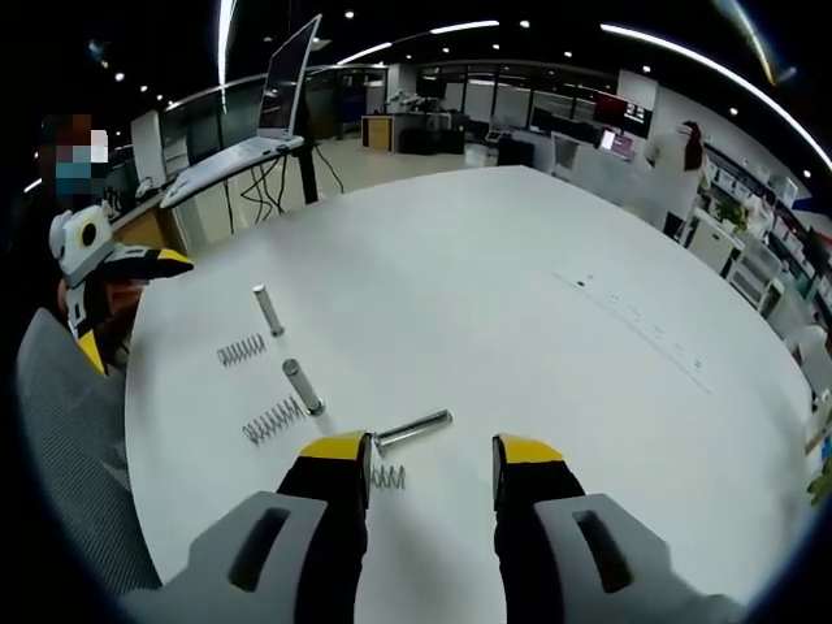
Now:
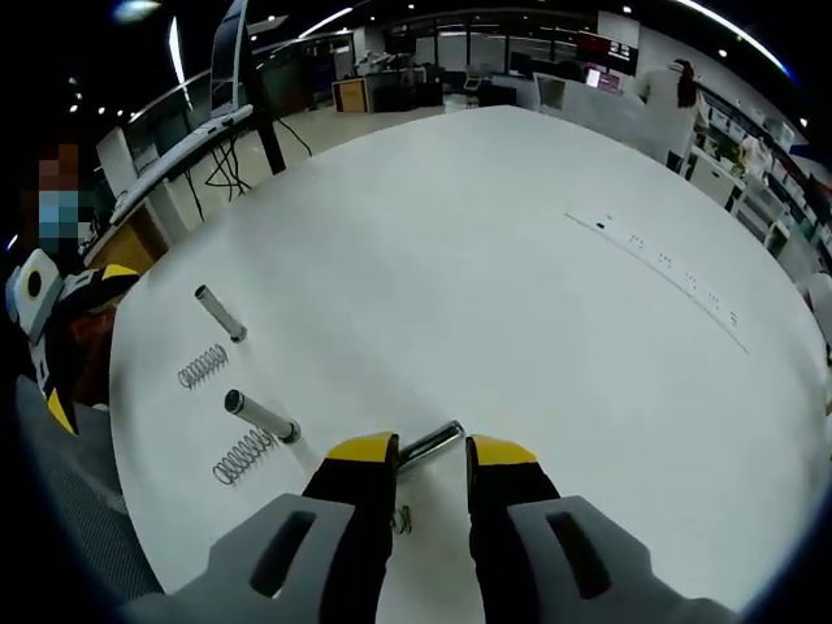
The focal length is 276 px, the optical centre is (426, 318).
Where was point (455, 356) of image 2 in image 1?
[450, 369]
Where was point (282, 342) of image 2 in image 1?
[316, 342]
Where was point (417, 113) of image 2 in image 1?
[439, 160]
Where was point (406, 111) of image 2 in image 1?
[428, 155]
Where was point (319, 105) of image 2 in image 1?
[345, 136]
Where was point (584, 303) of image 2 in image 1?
[554, 342]
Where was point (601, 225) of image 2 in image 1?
[581, 283]
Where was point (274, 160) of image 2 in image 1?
[309, 190]
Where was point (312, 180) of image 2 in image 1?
[345, 216]
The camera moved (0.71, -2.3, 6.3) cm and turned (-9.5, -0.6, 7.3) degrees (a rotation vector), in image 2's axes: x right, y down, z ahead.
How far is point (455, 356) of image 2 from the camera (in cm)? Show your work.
Match in image 1: (450, 369)
Lens distortion: small
With the camera's turn undone = (450, 369) rotated by (9.5, 0.6, -7.3) degrees = (456, 319)
Disparity in y = 319 − 356 = -37 px
Pixels from centre = 319 − 318 = 1 px
Depth = (focal length × move down − pixels from centre × move ahead) ÷ disparity = (276 × (-2.3) − 1 × 6.3) ÷ (-37) = (-634.8 − 6.3) ÷ (-37) = -641.1 ÷ (-37) = 17.3 cm
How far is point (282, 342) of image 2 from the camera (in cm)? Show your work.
Match in image 1: (316, 342)
Lens distortion: too large to triangulate
Depth ≈ 18.7 cm
